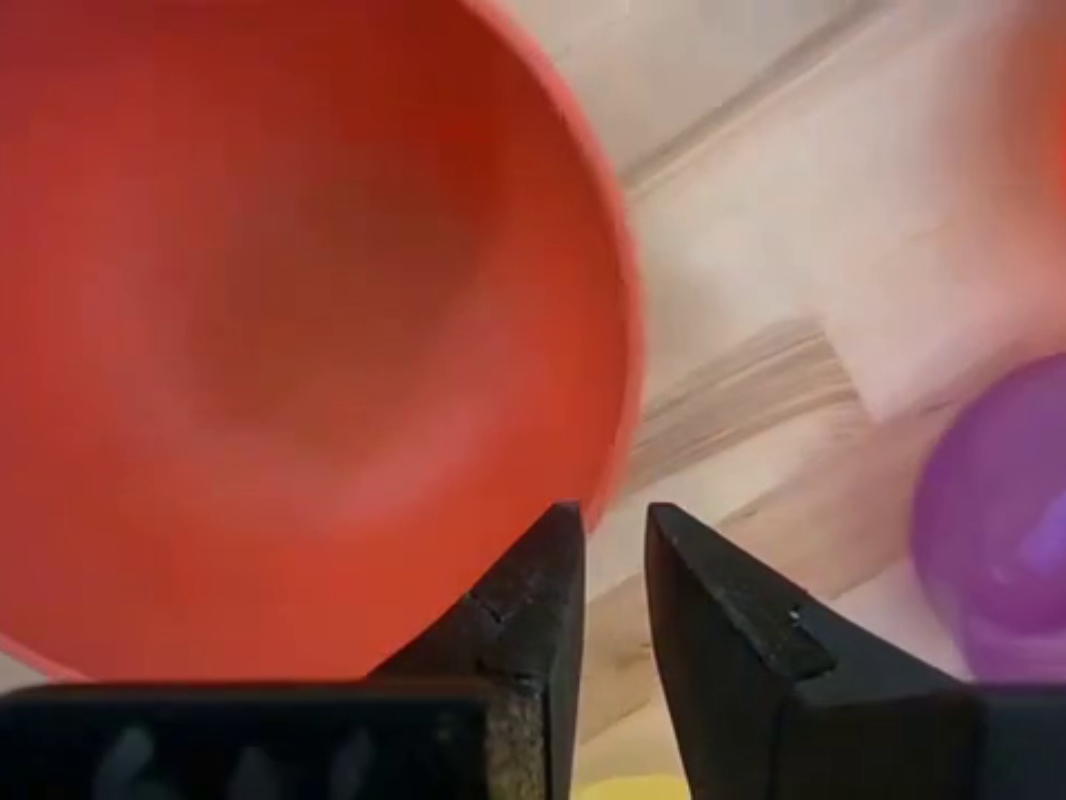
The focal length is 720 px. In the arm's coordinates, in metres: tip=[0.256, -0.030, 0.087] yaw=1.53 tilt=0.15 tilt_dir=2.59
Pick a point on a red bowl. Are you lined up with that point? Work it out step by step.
Red bowl: at (234, 312)
Where the gripper would land: (563, 402)
Gap right in the image ≈ -0.088 m
Gap up in the image ≈ 0.026 m
Image right, in the arm's axes = (cos(yaw), sin(yaw)) = (cos(1.53), sin(1.53)) = (0.041, 0.999)
Image up, in the arm's axes = (-sin(yaw), cos(yaw)) = (-0.999, 0.041)
Move = gap right × image right + gap up × image up = -0.088 × (0.041, 0.999) + 0.026 × (-0.999, 0.041) = (-0.030, -0.087) m
Goal = tip + move = (0.256, -0.030) + (-0.030, -0.087) = (0.226, -0.117) m
Length of the move = √((-0.030)² + (-0.087)²) = 0.092 m
Lined up (within 0.02 m)? 0.092 ≥ 0.02, so no
